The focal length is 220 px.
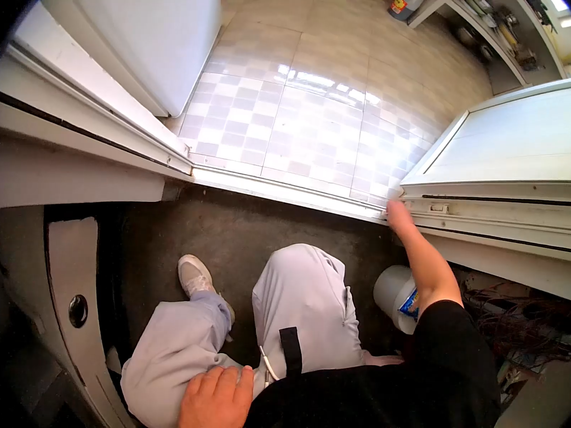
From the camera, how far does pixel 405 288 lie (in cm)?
57.0

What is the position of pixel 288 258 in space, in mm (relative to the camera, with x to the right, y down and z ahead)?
(6, 83, 406)

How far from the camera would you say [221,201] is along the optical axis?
64.4 centimetres

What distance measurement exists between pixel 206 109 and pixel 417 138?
0.809 metres

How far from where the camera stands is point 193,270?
1.963 feet

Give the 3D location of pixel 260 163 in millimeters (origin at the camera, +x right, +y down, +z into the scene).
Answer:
(-78, -155, 667)

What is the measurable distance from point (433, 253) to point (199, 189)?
0.642m

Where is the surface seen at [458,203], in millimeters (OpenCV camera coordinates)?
(465, -28, 460)

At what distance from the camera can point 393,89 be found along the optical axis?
726 mm

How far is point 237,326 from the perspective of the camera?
717mm

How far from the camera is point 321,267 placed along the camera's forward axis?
399 mm

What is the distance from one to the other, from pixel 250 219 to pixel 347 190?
0.326 meters

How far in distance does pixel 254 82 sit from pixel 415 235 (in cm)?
67.7

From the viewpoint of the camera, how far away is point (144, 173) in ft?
1.255

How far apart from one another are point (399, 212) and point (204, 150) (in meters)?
0.619

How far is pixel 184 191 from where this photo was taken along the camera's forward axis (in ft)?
2.055

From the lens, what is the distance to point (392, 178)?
0.733 metres
